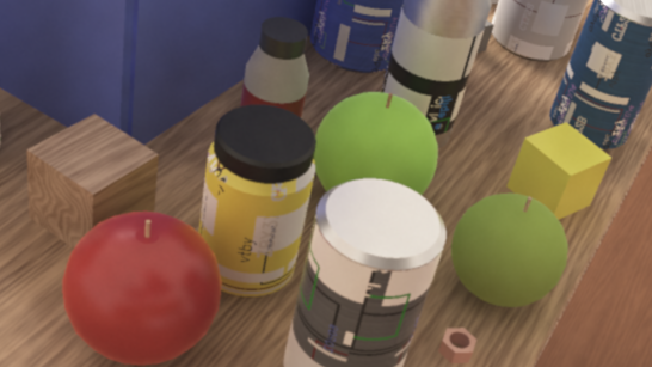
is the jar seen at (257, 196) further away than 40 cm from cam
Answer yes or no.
Yes
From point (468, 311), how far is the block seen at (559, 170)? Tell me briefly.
About 13 cm, straight-line.
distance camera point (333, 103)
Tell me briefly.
Approximately 77 cm.
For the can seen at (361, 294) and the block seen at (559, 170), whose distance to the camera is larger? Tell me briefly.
My answer is the block.
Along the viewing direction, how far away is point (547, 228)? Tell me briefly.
Its depth is about 60 cm.
